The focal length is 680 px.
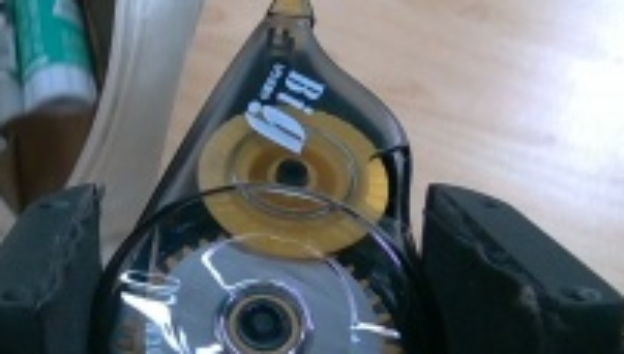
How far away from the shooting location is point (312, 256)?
89 mm

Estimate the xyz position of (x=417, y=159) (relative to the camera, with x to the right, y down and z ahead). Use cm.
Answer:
(3.5, -0.6, 23.9)

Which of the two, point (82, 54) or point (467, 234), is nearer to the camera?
point (467, 234)

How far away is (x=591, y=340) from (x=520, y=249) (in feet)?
0.044

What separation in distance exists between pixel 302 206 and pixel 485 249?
0.024 m

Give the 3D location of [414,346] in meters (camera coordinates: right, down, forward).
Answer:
(0.012, 0.021, 0.086)

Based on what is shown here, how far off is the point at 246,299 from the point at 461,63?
0.688 ft

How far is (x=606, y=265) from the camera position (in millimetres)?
219

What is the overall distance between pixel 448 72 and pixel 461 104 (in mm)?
17

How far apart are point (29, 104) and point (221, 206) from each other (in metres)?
0.138

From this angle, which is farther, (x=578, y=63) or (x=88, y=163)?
(x=578, y=63)

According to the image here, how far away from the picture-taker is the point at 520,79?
273 mm

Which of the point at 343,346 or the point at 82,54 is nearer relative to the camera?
the point at 343,346

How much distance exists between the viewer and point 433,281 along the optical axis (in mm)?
93

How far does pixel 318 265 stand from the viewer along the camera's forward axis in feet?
0.290

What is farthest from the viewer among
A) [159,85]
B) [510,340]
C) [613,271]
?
[613,271]

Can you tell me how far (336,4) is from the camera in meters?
0.293

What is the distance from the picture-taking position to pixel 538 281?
0.249 feet

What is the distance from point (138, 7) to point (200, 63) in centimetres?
12.4

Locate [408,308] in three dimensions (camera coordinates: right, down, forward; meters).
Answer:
(0.012, 0.017, 0.089)

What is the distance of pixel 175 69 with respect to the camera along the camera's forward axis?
0.500 feet

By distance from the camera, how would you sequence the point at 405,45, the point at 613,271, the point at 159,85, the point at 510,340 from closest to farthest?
1. the point at 510,340
2. the point at 159,85
3. the point at 613,271
4. the point at 405,45

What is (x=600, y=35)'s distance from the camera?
0.973ft
